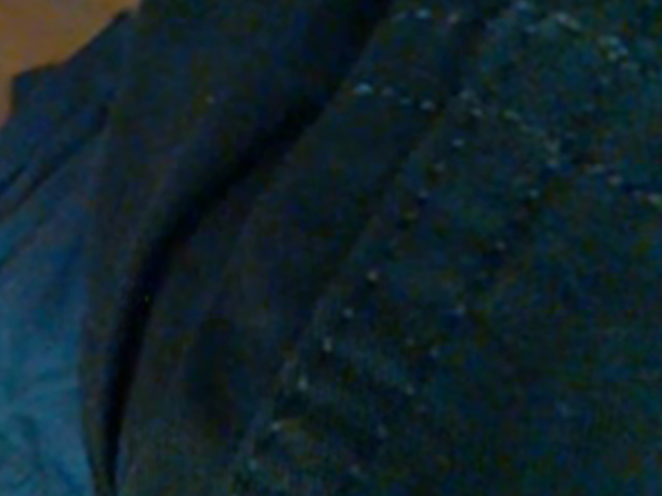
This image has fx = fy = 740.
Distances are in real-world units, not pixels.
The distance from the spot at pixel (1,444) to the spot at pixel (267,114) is 260 mm.
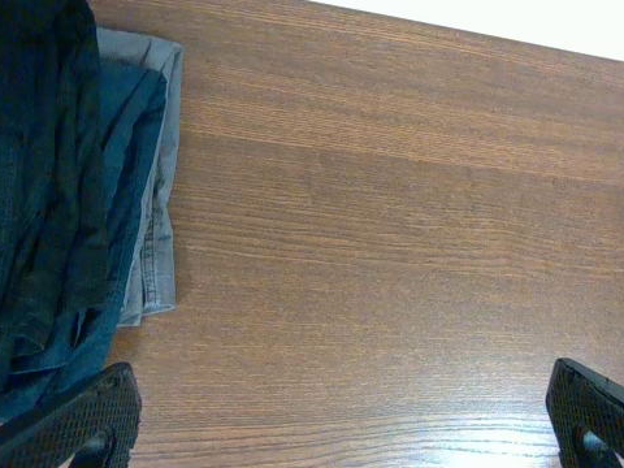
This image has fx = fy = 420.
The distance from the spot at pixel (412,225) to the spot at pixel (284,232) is 120 mm.
